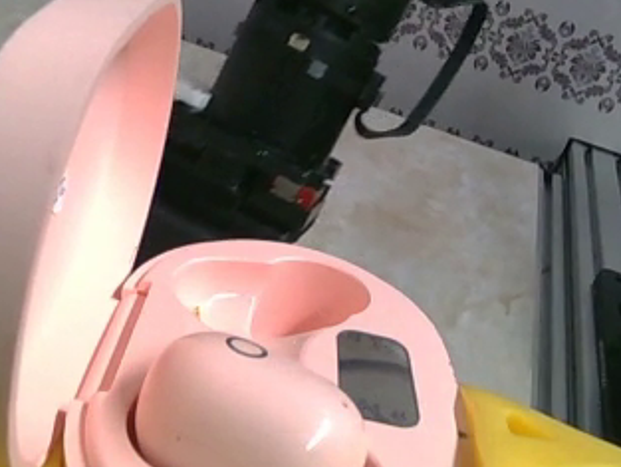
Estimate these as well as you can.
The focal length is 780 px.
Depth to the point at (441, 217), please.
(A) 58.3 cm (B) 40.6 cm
A
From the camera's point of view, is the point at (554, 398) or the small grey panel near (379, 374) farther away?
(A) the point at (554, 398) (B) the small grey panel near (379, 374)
A
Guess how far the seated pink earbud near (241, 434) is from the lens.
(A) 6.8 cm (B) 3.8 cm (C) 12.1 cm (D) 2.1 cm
A
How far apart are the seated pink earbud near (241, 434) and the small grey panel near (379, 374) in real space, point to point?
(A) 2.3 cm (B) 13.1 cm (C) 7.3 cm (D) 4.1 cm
A
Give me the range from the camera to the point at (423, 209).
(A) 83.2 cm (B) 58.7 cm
B
